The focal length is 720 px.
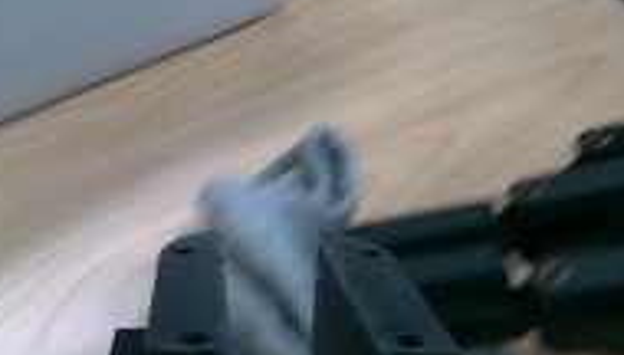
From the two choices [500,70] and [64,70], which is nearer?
[64,70]

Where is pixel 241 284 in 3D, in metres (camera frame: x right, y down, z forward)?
(-0.014, 0.021, 0.138)

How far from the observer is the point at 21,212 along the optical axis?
172 millimetres

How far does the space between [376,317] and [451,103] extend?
218 mm

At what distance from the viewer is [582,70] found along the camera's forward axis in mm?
357

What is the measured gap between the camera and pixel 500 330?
0.151 meters

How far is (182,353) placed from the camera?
2.85 inches

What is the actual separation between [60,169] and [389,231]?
89mm

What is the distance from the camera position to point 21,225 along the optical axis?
169 millimetres

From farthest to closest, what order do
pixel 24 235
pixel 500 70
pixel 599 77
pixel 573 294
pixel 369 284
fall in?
pixel 599 77
pixel 500 70
pixel 24 235
pixel 573 294
pixel 369 284

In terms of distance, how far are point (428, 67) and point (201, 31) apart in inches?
4.03

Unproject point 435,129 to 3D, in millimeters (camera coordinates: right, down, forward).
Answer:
(43, -16, 272)

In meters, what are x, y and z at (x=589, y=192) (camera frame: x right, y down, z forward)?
(0.057, 0.004, 0.159)

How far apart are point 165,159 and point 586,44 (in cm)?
25.5

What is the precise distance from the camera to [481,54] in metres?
0.332

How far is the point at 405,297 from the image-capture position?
0.087 meters

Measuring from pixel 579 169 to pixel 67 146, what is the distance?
0.426 feet

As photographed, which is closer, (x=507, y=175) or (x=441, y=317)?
(x=441, y=317)

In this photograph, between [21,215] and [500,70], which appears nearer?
[21,215]

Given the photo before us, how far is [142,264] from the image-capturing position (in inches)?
6.89

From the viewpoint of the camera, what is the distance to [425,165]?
0.254 metres

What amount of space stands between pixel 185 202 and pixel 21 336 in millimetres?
64

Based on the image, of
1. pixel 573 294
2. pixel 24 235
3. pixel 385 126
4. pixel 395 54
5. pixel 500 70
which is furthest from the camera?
pixel 500 70
